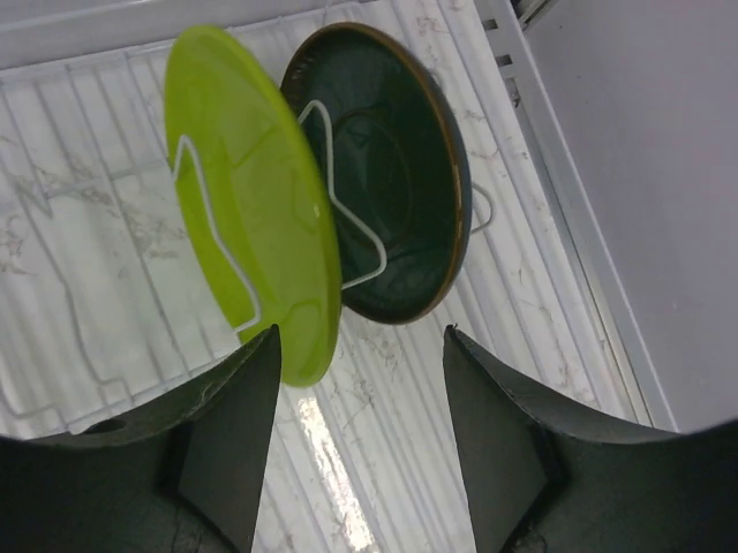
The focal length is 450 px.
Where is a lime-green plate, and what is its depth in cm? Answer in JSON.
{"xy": [272, 218], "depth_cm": 15.8}
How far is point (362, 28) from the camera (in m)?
0.175
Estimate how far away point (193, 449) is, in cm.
7.4
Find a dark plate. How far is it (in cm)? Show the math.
Position in the image: (404, 179)
Edges: (345, 23), (428, 310)
Size in pixels = √((428 - 345)² + (310 - 23)²) = 299 px
Physical size ≈ 12.3 cm
Depth = focal length · physical size / size in pixels = 450 · 12.3 / 299 = 18.5 cm
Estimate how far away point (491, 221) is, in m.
0.312
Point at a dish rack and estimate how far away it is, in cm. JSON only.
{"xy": [362, 449], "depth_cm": 27.6}
